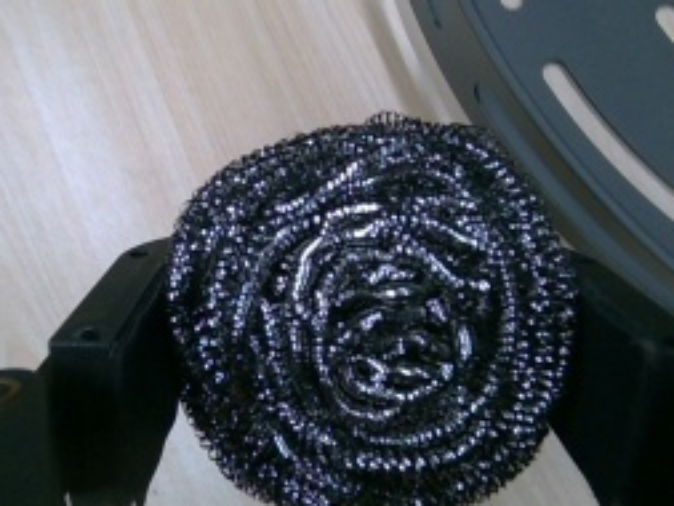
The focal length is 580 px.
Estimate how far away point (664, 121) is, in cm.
18.2
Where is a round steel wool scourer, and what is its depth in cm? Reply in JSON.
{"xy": [371, 280], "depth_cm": 6.4}
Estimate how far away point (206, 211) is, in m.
0.071
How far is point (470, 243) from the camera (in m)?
0.064
